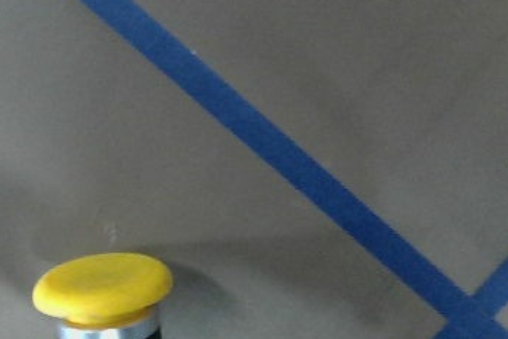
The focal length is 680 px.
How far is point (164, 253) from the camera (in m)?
0.21
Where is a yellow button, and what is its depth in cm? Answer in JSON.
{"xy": [98, 291], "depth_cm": 19.3}
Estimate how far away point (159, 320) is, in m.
0.20
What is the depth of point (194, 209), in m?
0.21
